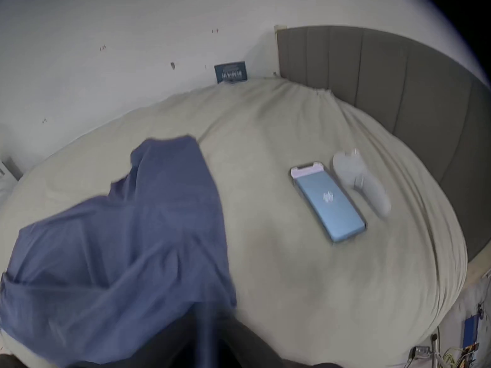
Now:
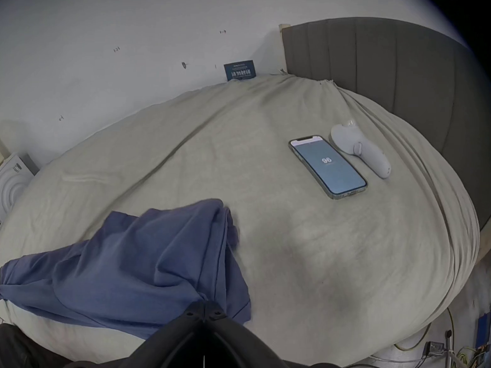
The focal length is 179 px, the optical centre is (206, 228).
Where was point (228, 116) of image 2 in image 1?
[222, 132]
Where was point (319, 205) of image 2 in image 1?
[319, 252]
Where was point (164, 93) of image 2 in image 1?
[151, 95]
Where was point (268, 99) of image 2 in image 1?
[264, 112]
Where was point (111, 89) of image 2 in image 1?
[96, 90]
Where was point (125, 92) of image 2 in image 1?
[110, 94]
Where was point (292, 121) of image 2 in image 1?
[291, 142]
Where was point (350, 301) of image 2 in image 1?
[340, 349]
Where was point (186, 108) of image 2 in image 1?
[175, 117]
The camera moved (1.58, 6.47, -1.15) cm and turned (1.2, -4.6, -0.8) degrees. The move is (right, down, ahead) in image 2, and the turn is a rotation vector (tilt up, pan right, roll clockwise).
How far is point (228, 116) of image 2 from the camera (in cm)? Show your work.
Same point in image 1: (222, 132)
Lens distortion: too large to triangulate
Depth ≈ 38.2 cm
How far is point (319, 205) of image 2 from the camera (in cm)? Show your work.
Same point in image 1: (319, 252)
Lens distortion: too large to triangulate
Depth ≈ 19.4 cm
